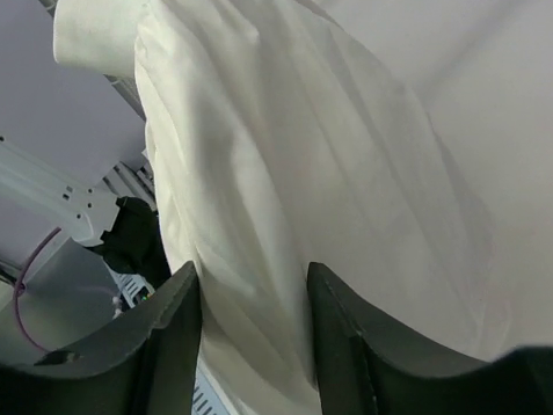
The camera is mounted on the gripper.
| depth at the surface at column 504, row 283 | 0.456m |
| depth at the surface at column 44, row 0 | 0.421m |
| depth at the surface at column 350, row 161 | 0.181m |
